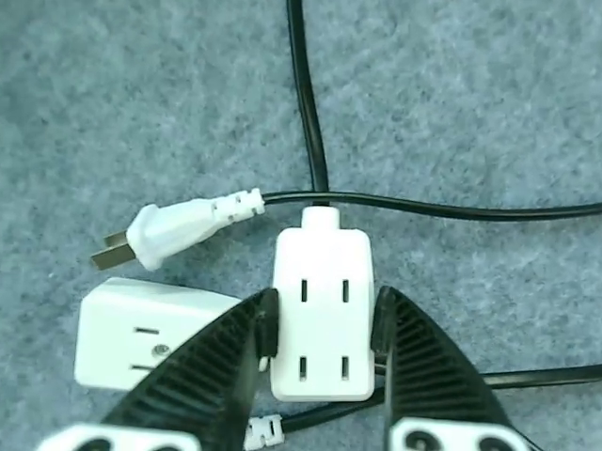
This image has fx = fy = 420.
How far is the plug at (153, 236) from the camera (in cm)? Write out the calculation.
True size ≈ 5.0 cm
Edges: (97, 266), (240, 190)
Apparent size = √((240 - 97)² + (266 - 190)²) = 162 px
Depth = focal length × true size / apparent size = 420 × 5.0 / 162 = 13.0 cm
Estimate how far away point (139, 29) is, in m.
0.14
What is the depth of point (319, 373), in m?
0.12
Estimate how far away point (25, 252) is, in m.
0.15
